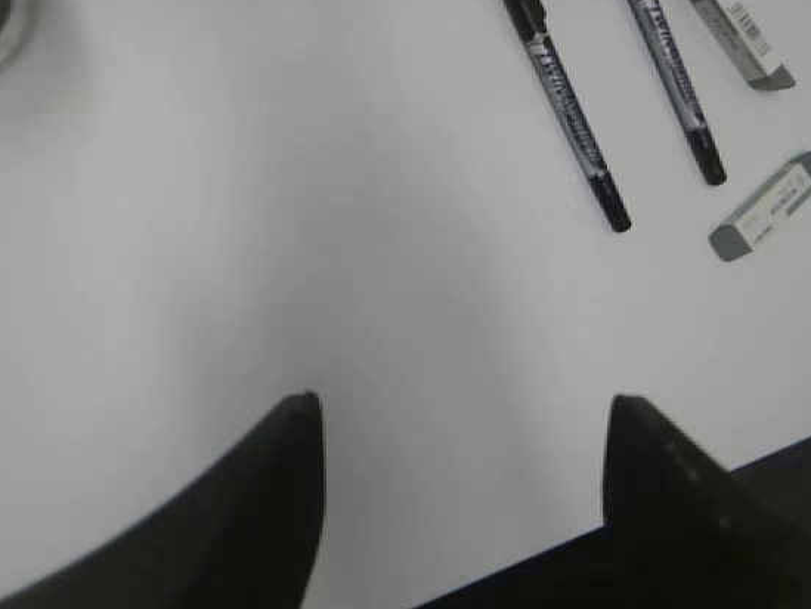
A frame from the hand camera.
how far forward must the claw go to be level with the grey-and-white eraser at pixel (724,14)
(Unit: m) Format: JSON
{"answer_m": 0.237}

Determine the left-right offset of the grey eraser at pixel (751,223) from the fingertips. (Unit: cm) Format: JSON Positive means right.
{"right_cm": 13.2}

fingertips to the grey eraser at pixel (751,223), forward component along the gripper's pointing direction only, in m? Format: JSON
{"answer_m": 0.214}

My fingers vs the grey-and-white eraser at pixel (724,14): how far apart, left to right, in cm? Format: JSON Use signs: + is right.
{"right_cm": 11.6}

